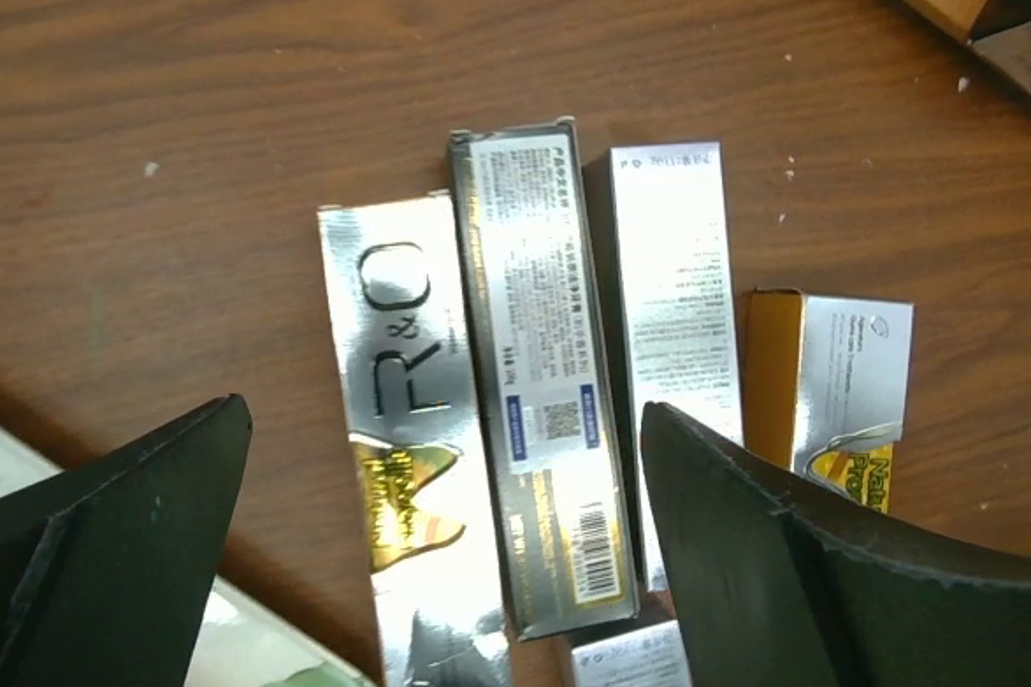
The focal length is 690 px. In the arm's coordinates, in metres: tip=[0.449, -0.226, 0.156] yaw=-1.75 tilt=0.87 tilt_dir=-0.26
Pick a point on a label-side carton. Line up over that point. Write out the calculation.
Label-side carton: at (545, 436)
Spot straight below the gripper: (426, 375)
Gap right in the picture ≈ 0.043 m
Gap up in the picture ≈ -0.023 m
Picture right, in the arm's axes = (cos(yaw), sin(yaw)) = (cos(-1.75), sin(-1.75)) = (-0.178, -0.984)
Picture up, in the arm's axes = (-sin(yaw), cos(yaw)) = (0.984, -0.178)
Move = gap right × picture right + gap up × picture up = 0.043 × (-0.178, -0.984) + (-0.023) × (0.984, -0.178) = (-0.030, -0.038) m
New position = tip + move = (0.449, -0.226) + (-0.030, -0.038) = (0.419, -0.264) m
Distance to move = √((-0.030)² + (-0.038)²) = 0.048 m
Already lined up (within 0.02 m)? 0.048 ≥ 0.02, so no
